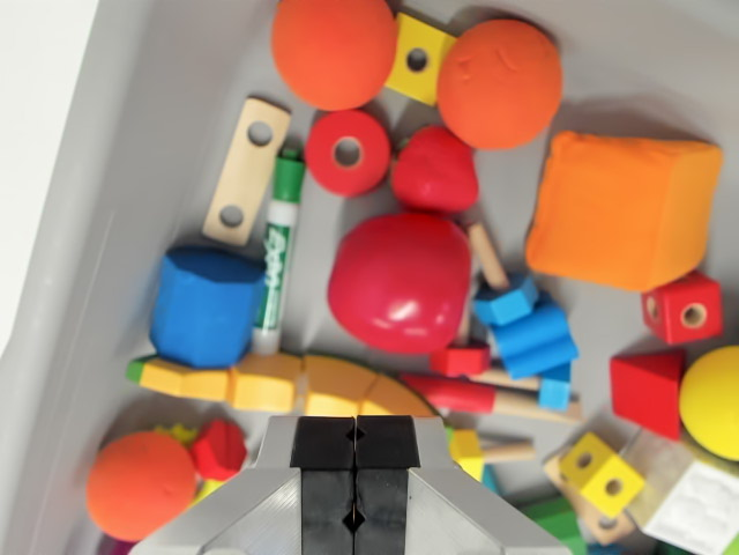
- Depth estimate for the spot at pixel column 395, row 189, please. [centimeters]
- 30.7 centimeters, roughly.
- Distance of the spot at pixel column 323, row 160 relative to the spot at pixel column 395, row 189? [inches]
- Looks like 1.7 inches.
